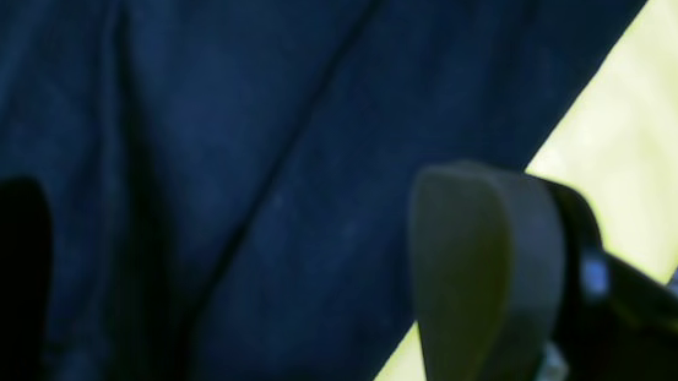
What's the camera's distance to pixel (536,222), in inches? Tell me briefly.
Looking through the camera, pixel (536,222) is about 3.3 inches away.

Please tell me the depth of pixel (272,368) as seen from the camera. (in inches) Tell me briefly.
The distance between the lens and pixel (272,368) is 7.2 inches.

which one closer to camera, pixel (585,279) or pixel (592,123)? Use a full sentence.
When pixel (585,279) and pixel (592,123) are compared by distance to the camera, the closer is pixel (585,279).

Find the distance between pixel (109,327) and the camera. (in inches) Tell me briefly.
Along the camera's viewing axis, pixel (109,327) is 6.3 inches out.

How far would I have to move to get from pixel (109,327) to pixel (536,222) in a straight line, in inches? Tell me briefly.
Pixel (109,327) and pixel (536,222) sit about 4.6 inches from each other.

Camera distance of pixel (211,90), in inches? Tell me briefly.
Looking through the camera, pixel (211,90) is about 6.9 inches away.

